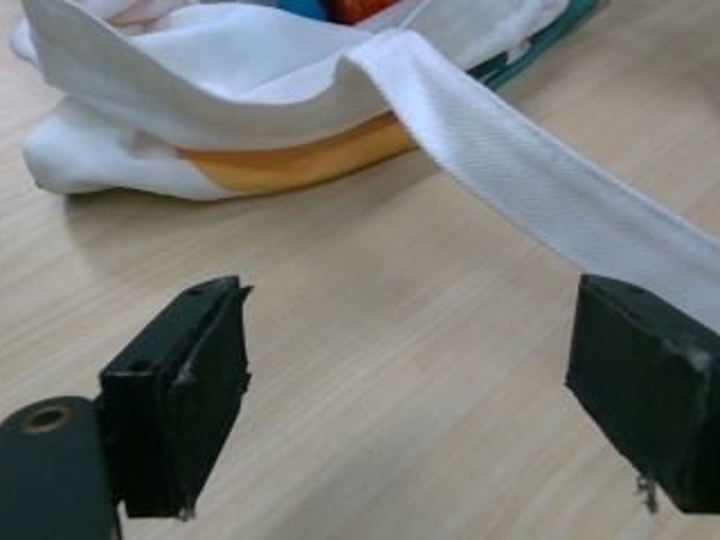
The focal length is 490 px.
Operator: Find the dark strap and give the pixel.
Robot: I don't see a dark strap.
